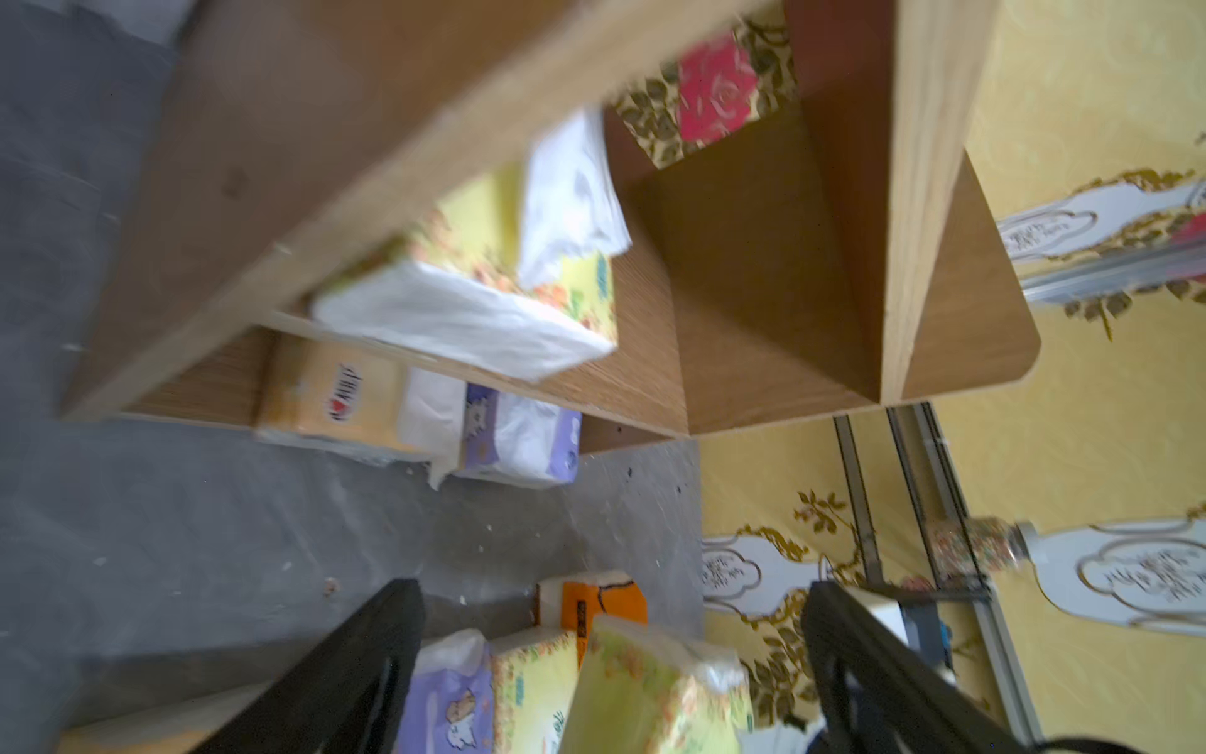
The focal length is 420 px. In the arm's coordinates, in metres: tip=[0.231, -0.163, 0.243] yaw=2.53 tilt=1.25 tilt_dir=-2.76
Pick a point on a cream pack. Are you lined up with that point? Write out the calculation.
Cream pack: at (328, 397)
Going straight down, the gripper lands at: (191, 593)
Offset right in the picture ≈ 0.005 m
Offset up in the picture ≈ 0.084 m
Picture right, in the arm's axes = (cos(yaw), sin(yaw)) = (cos(2.53), sin(2.53)) = (-0.819, 0.574)
Picture up, in the arm's axes = (-sin(yaw), cos(yaw)) = (-0.574, -0.819)
Move = offset right · picture right + offset up · picture up = 0.005 · (-0.819, 0.574) + 0.084 · (-0.574, -0.819) = (-0.052, -0.066) m
Goal = tip + move = (0.231, -0.163) + (-0.052, -0.066) = (0.179, -0.229) m
Length of the move = √((-0.052)² + (-0.066)²) = 0.084 m
Lined up (within 0.02 m)? 0.084 ≥ 0.02, so no
